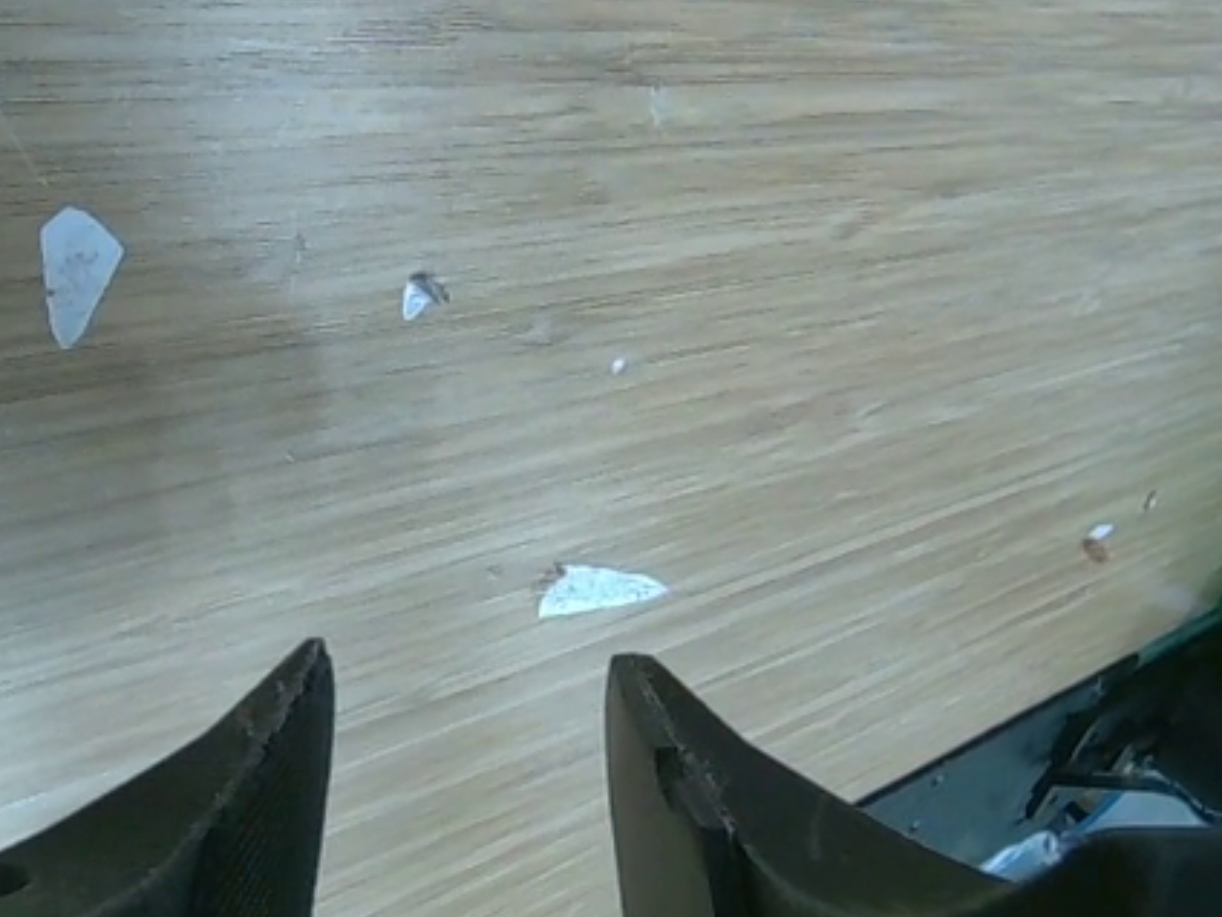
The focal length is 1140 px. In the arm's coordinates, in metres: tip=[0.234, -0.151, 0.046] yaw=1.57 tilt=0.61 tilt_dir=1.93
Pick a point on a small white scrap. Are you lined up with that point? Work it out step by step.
Small white scrap: pixel (79, 249)
Where the gripper would land if it went straight down: (342, 514)
Gap right in the image ≈ -0.030 m
Gap up in the image ≈ 0.052 m
Image right, in the arm's axes = (cos(yaw), sin(yaw)) = (cos(1.57), sin(1.57)) = (0.001, 1.000)
Image up, in the arm's axes = (-sin(yaw), cos(yaw)) = (-1.000, 0.001)
Move = gap right · image right + gap up · image up = -0.030 · (0.001, 1.000) + 0.052 · (-1.000, 0.001) = (-0.052, -0.030) m
New position = tip + move = (0.234, -0.151) + (-0.052, -0.030) = (0.182, -0.181) m
Distance to move = √((-0.052)² + (-0.030)²) = 0.060 m
Lined up (within 0.02 m)? 0.060 ≥ 0.02, so no
